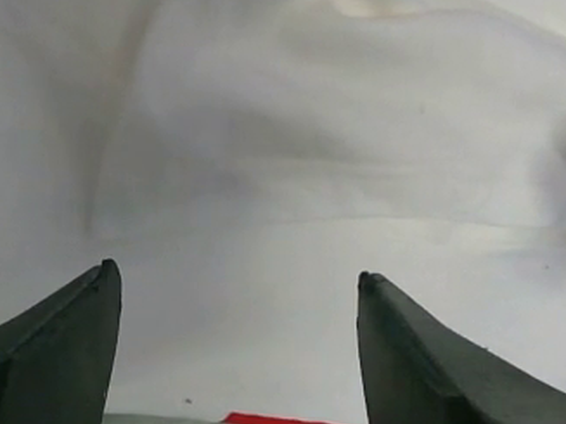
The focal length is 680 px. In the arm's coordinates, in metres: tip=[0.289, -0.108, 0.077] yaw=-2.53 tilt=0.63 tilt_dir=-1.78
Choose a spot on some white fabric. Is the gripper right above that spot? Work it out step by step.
White fabric: at (329, 33)
Where the gripper would land: (138, 170)
Gap right in the picture ~ 0.063 m
Gap up in the picture ~ 0.035 m
Picture right, in the arm's axes = (cos(yaw), sin(yaw)) = (cos(-2.53), sin(-2.53)) = (-0.819, -0.574)
Picture up, in the arm's axes = (-sin(yaw), cos(yaw)) = (0.574, -0.819)
Move = gap right * picture right + gap up * picture up = 0.063 * (-0.819, -0.574) + 0.035 * (0.574, -0.819) = (-0.032, -0.065) m
Goal = tip + move = (0.289, -0.108) + (-0.032, -0.065) = (0.257, -0.173) m
Length of the move = sqrt((-0.032)**2 + (-0.065)**2) = 0.072 m
Lined up (within 0.02 m)? 0.072 >= 0.02, so no
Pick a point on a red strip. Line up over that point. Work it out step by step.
Red strip: at (241, 419)
Where the gripper would land: (138, 170)
Gap right in the picture ~ 0.035 m
Gap up in the picture ~ -0.119 m
Picture right, in the arm's axes = (cos(yaw), sin(yaw)) = (cos(-2.53), sin(-2.53)) = (-0.819, -0.574)
Picture up, in the arm's axes = (-sin(yaw), cos(yaw)) = (0.574, -0.819)
Move = gap right * picture right + gap up * picture up = 0.035 * (-0.819, -0.574) + (-0.119) * (0.574, -0.819) = (-0.097, 0.077) m
Goal = tip + move = (0.289, -0.108) + (-0.097, 0.077) = (0.192, -0.031) m
Length of the move = sqrt((-0.097)**2 + 0.077**2) = 0.124 m
Lined up already (within 0.02 m)? 0.124 >= 0.02, so no
